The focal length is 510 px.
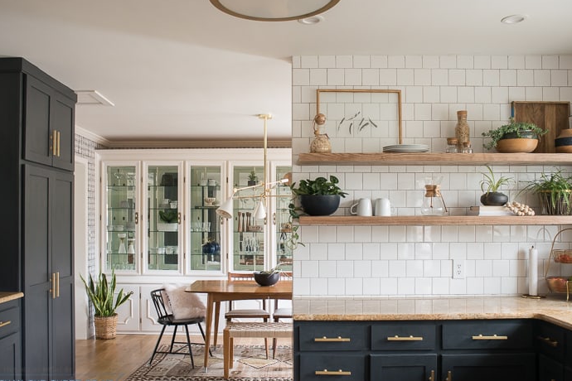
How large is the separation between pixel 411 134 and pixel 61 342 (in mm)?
3006

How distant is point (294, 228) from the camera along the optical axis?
335cm

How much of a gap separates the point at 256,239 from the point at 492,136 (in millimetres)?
3781

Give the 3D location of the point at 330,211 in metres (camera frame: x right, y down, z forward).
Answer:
(0.27, 0.13, 3.17)

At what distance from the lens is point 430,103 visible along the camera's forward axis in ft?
11.3

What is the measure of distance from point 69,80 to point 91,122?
5.91 feet

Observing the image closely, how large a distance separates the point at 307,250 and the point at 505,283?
1.33m

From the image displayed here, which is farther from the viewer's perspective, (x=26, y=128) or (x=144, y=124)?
(x=144, y=124)

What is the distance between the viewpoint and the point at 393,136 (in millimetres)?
3415

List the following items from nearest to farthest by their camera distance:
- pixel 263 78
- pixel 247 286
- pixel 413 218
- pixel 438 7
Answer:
pixel 438 7 < pixel 413 218 < pixel 263 78 < pixel 247 286

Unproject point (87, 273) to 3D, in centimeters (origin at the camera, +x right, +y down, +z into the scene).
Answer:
(-239, 100, 614)

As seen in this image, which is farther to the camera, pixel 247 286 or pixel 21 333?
pixel 247 286

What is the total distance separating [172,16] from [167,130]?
3.54 meters

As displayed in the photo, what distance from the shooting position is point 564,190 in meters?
3.28

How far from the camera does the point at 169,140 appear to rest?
22.5 feet

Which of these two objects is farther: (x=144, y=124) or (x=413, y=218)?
(x=144, y=124)

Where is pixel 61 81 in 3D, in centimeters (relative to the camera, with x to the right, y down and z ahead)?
(-170, -83, 387)

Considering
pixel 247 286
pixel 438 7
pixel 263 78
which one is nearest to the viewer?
pixel 438 7

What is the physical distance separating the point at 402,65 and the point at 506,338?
180 cm

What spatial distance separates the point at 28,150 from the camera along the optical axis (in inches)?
132

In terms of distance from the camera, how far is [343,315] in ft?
9.25

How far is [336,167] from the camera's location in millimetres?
3402

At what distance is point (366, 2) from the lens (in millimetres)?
2539
